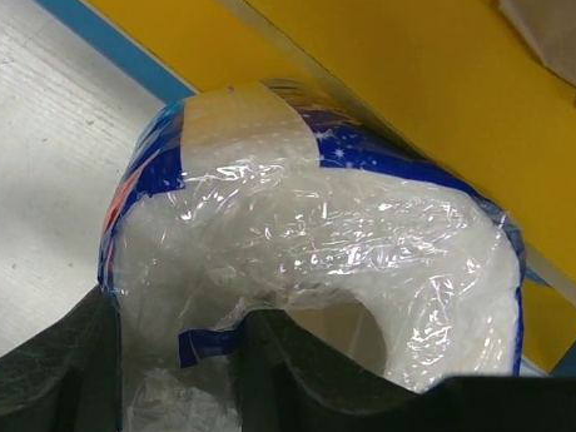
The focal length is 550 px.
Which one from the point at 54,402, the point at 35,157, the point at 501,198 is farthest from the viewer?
the point at 35,157

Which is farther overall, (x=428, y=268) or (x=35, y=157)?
(x=35, y=157)

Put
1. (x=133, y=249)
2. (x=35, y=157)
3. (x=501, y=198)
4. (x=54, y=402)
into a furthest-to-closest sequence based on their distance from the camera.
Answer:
(x=35, y=157) > (x=501, y=198) > (x=133, y=249) > (x=54, y=402)

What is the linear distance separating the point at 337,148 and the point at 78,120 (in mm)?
295

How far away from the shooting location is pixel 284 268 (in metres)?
0.112

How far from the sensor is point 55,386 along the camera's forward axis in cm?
6.8

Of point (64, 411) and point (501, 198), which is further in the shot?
point (501, 198)

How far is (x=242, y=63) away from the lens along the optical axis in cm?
24.7

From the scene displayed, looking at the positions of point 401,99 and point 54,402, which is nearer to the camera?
point 54,402

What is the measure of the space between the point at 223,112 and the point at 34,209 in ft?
0.903

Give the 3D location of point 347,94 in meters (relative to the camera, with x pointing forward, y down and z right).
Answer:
(0.125, -0.027, 0.013)

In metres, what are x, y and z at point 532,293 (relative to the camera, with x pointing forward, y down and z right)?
(0.298, 0.039, 0.121)

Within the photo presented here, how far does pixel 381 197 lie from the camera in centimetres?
11.5

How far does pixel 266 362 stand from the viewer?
90mm

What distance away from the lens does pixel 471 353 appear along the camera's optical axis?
0.130m

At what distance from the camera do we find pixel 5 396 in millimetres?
62

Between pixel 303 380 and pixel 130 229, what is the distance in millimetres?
49

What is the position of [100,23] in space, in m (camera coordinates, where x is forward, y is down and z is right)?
(0.348, -0.130, -0.125)

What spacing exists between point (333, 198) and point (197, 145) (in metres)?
0.030

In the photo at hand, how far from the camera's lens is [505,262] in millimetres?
124

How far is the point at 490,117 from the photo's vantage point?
0.131 metres

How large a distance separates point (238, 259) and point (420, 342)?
0.045 m

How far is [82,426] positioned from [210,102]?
0.310 ft
